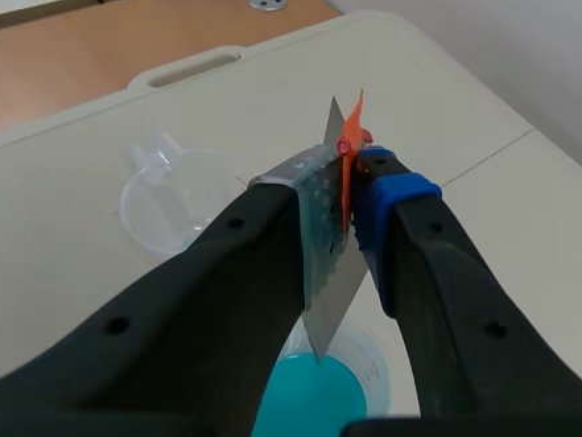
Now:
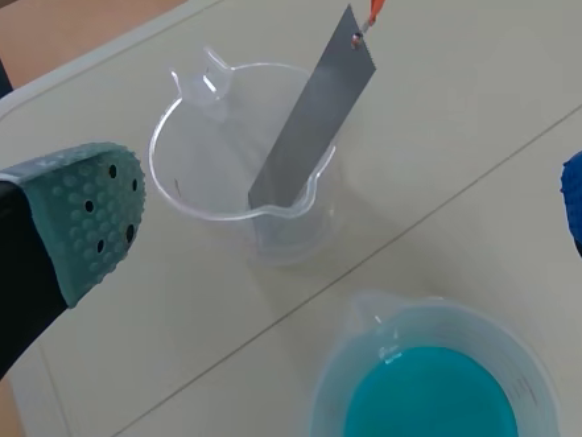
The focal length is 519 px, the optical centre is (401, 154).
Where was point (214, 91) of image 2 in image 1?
[168, 164]
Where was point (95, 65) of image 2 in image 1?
[44, 131]
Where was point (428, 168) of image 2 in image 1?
hidden
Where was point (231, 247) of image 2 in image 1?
hidden
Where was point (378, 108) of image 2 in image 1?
hidden
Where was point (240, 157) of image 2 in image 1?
[175, 215]
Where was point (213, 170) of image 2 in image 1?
[156, 223]
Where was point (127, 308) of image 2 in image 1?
[66, 329]
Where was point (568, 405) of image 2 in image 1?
[401, 397]
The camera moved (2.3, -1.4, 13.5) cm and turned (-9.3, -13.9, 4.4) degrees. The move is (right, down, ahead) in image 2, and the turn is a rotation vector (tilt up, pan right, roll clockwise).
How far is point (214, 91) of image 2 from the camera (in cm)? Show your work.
In image 1: (168, 164)
Lens distortion: small
Corrected for the turn = (168, 164) rotated by (9.3, 13.9, -4.4) degrees = (304, 93)
Parallax in x = 304 - 214 = 90 px
Pixels from centre = 304 - 401 = -97 px
Depth = (focal length * move right - pixels from centre * move ahead) / parallax = (519 * 2.3 - (-97) * 13.5) / 90 = (1193.7 - (-1309.5)) / 90 = 2503.2 / 90 = 27.8 cm
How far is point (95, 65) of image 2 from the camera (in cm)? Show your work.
In image 1: (44, 131)
Lens distortion: too large to triangulate
Estimated depth ≈ 38.9 cm
